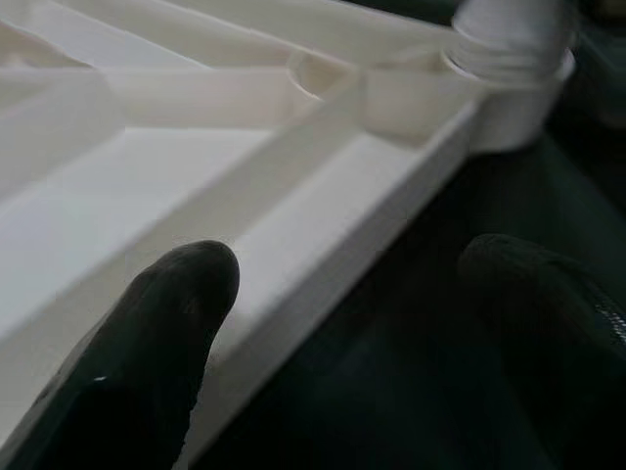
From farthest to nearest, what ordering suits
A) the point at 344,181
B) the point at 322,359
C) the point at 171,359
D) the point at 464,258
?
the point at 344,181 → the point at 322,359 → the point at 464,258 → the point at 171,359

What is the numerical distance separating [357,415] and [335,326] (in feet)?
0.103

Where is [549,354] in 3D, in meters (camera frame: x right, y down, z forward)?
(0.041, 0.021, 0.068)

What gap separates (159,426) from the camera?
0.062m

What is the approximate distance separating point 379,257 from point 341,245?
2.8 centimetres

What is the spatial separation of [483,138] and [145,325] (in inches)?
7.06

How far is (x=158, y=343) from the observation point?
6.2 cm

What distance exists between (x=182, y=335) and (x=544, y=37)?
18.1cm

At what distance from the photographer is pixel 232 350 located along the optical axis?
113 millimetres

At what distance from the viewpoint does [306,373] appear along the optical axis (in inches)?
5.23

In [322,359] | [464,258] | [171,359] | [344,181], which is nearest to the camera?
[171,359]

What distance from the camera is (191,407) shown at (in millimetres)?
70

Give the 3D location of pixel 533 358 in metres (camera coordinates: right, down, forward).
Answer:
(0.040, 0.023, 0.072)

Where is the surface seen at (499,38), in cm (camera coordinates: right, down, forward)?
(7.7, -8.1, 16.5)

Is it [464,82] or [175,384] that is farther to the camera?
[464,82]

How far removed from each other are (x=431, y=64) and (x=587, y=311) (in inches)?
6.10

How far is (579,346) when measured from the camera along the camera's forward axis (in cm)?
6.3

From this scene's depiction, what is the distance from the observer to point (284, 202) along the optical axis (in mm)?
171

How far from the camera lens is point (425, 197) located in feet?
0.599

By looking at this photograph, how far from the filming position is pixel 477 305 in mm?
92

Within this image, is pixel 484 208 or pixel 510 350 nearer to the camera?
pixel 510 350

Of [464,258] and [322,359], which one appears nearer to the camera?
[464,258]
